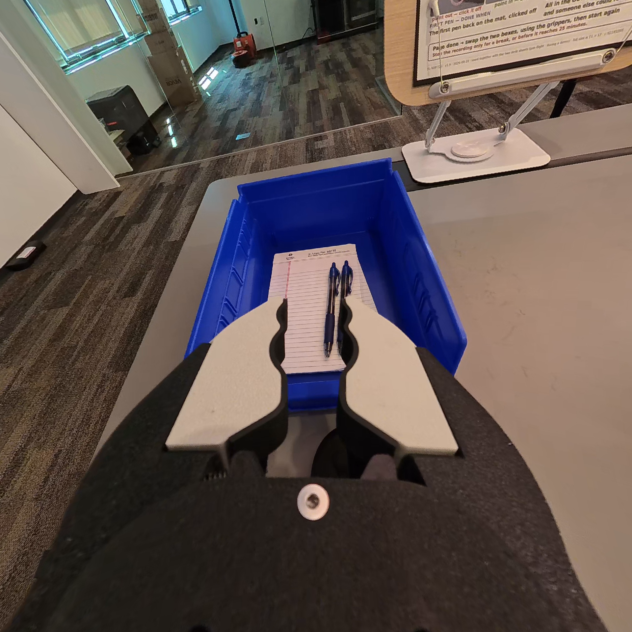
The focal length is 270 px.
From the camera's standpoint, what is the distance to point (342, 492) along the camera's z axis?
0.051 meters

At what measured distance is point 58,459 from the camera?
1.060m

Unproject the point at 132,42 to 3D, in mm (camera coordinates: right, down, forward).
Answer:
(-2432, -3628, 3514)

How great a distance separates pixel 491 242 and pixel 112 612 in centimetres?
45.2

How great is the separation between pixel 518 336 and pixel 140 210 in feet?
9.051

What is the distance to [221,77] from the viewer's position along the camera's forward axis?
485.6cm

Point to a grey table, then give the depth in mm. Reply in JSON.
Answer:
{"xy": [530, 273], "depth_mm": 327}

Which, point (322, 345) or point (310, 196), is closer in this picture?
point (322, 345)

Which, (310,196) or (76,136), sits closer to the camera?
(310,196)

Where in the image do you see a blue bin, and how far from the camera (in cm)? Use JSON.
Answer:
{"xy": [424, 273], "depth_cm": 24.8}

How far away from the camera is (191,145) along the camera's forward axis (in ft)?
9.871

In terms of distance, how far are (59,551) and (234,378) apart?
45 millimetres

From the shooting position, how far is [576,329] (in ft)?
0.907

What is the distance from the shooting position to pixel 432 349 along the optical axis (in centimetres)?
23.5

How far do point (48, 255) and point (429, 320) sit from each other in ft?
9.470

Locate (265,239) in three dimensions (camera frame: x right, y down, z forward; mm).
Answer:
(-81, -123, 428)

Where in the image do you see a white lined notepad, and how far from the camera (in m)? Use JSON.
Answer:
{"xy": [304, 307], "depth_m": 0.346}

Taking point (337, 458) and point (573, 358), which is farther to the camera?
point (573, 358)

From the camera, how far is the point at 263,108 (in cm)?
331.5

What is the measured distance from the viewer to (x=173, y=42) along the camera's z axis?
3707 mm
